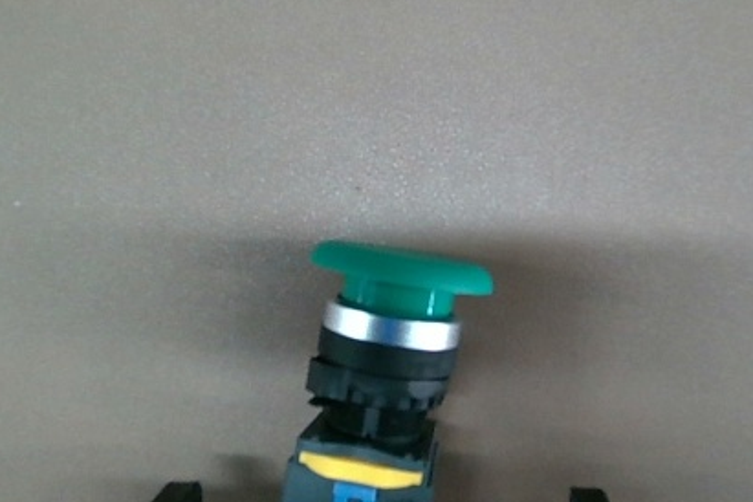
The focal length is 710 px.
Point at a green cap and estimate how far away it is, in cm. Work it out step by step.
Position in the image: (394, 283)
Edges: (394, 315), (406, 252)
Apparent size = sqrt((406 - 394)^2 + (315 - 252)^2) = 64 px
Real size: about 1.3 cm
Depth = focal length * real size / apparent size = 710 * 1.3 / 64 = 14.4 cm
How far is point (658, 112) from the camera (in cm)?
16.7
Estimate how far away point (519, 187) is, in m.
0.169
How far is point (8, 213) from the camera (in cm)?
17.3
